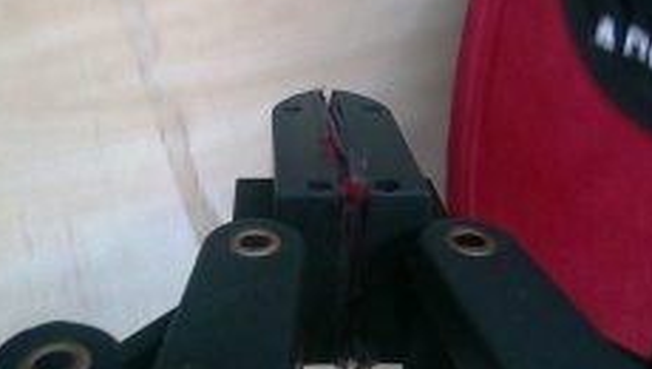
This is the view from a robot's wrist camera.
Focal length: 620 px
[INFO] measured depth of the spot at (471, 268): 0.07 metres
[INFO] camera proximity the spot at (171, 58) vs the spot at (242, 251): the spot at (242, 251)
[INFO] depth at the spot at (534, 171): 0.18 metres
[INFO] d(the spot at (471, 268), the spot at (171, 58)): 0.17 metres
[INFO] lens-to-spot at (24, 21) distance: 0.23 metres
